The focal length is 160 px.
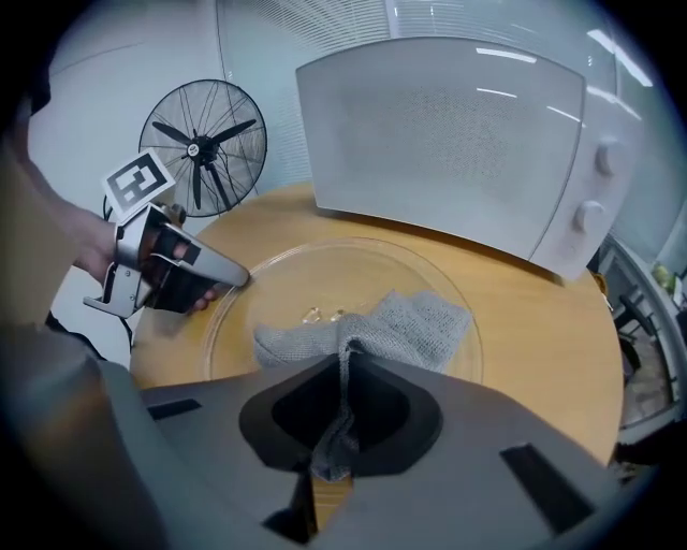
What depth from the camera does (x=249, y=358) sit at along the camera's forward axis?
0.127 meters

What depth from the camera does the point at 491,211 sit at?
0.149 m

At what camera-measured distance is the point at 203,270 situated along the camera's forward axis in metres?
0.134

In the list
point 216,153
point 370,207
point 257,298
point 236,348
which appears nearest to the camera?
point 236,348

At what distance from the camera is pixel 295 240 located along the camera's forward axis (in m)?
0.262

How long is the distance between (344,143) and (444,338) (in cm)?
26.1

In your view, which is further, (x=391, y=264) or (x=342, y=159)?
(x=342, y=159)

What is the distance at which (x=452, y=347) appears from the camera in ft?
0.344

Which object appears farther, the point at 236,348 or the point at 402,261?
the point at 402,261

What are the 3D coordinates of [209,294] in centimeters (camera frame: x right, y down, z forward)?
(-17.0, 2.6, 17.0)

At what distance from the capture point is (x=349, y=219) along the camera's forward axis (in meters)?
0.292

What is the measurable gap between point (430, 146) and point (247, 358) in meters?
0.293

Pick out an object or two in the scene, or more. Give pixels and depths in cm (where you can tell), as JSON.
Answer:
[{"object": "cloth", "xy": [413, 321], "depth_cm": 11.7}, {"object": "glass", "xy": [312, 279]}]

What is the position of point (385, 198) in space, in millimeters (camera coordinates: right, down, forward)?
(60, -111, 219)

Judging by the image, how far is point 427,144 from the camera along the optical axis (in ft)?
0.474

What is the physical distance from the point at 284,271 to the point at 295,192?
1.322 feet

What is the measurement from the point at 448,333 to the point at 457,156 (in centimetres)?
18.5

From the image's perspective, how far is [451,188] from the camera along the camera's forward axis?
0.533 feet
